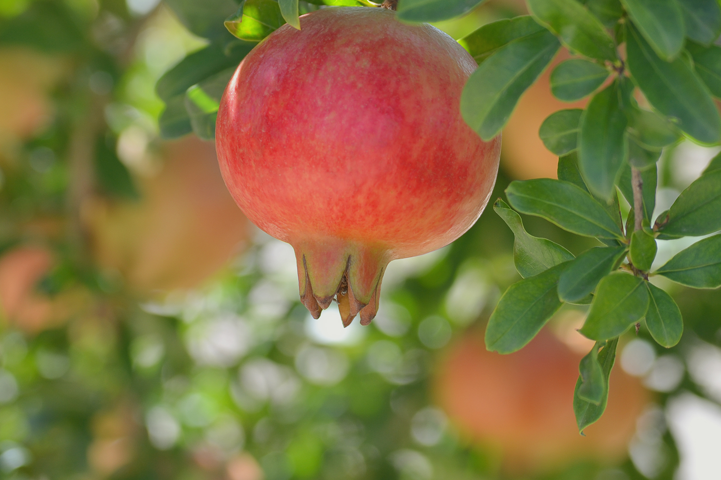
### From this photo, how wide is the red pomegranate seen at (x=352, y=147)? Give it in centimetres. A rough figure will do. Spell it out.
nine centimetres

### How far off is the red pomegranate seen at (x=352, y=147) from whoever took this picture? Give it in centimetres. A rough figure will do. Spell it out.
thirty-seven centimetres

